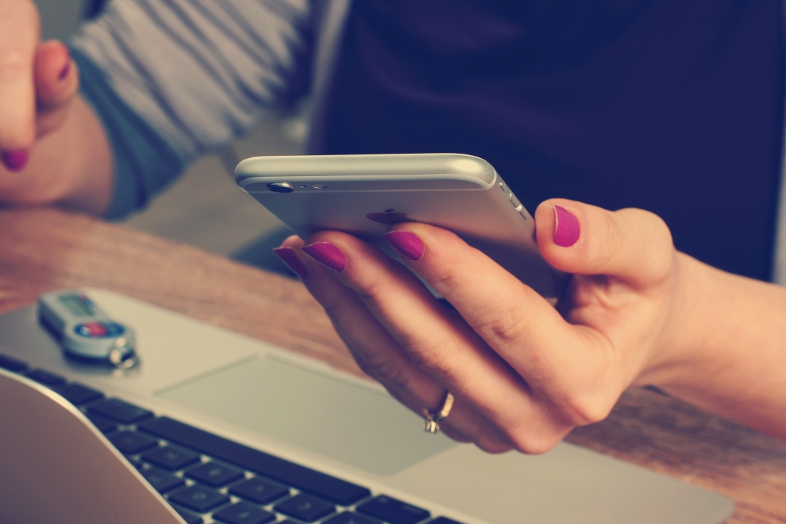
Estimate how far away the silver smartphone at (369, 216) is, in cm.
55.9
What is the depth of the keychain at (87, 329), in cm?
71.9
